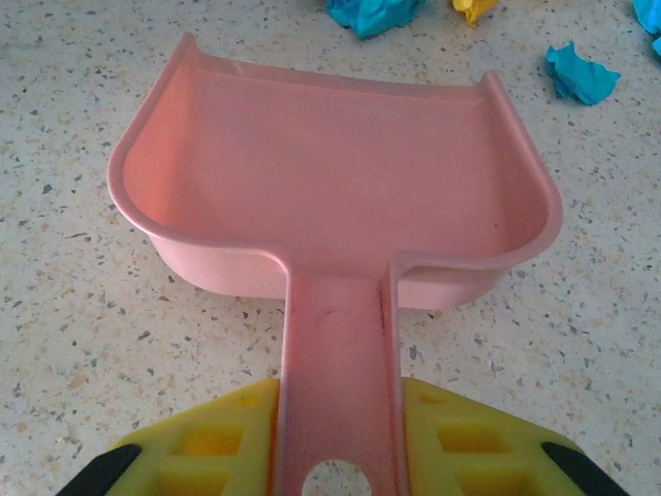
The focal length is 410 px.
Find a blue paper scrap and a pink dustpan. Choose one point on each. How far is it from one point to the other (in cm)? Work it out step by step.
Blue paper scrap: at (581, 80), depth ≈ 20.1 cm
Pink dustpan: at (345, 188), depth ≈ 16.1 cm
Offset across the image ≈ 13.5 cm
Depth offset = 20.1 − 16.1 = 4.0 cm
Distance = √(offset across the image² + depth offset²) = √(13.5² + 4.0²) = 14.1 cm
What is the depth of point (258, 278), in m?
0.109
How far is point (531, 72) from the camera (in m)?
0.209
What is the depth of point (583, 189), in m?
0.185
